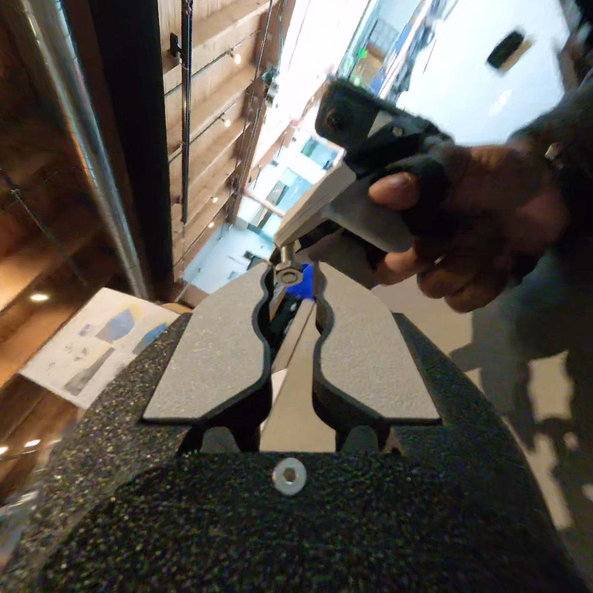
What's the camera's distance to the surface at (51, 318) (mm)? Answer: 3892
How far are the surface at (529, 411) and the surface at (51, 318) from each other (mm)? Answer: 5224
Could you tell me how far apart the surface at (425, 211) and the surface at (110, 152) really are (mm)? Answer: 3672
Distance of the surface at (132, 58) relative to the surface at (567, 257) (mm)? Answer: 2890
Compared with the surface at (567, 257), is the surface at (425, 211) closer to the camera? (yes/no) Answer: yes
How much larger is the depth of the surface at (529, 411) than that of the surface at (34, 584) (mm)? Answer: 118
